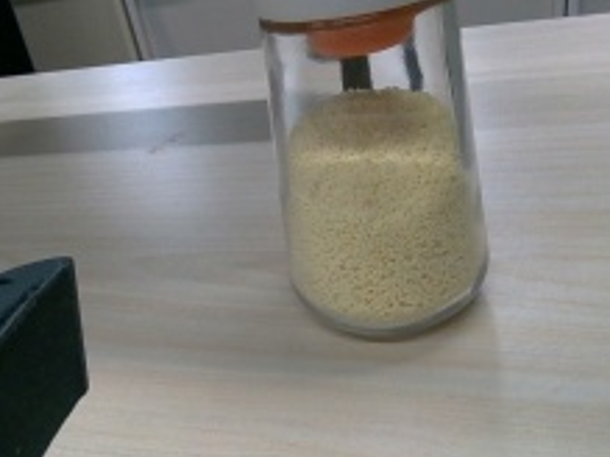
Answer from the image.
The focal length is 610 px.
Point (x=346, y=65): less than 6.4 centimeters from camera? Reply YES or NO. NO
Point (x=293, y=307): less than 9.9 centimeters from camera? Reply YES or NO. NO
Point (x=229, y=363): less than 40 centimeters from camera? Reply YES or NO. YES
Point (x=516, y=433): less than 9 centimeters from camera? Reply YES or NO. NO
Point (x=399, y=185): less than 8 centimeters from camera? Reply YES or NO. NO
